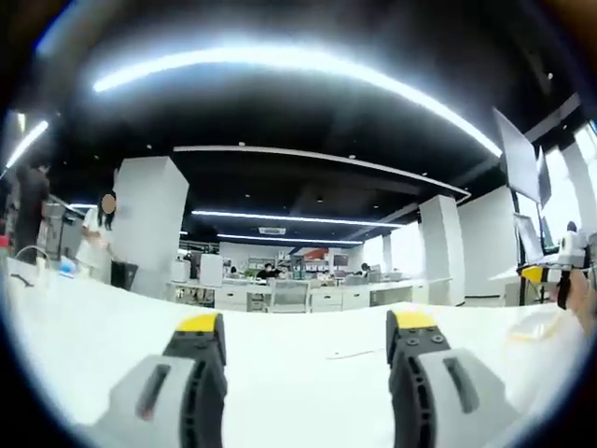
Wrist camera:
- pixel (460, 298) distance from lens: 3.0 m
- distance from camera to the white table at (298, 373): 0.3 m
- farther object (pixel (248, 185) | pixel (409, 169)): pixel (248, 185)
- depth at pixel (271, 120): 2.2 m
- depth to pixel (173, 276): 2.1 m
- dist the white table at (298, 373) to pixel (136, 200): 3.1 m
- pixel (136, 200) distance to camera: 2.1 m
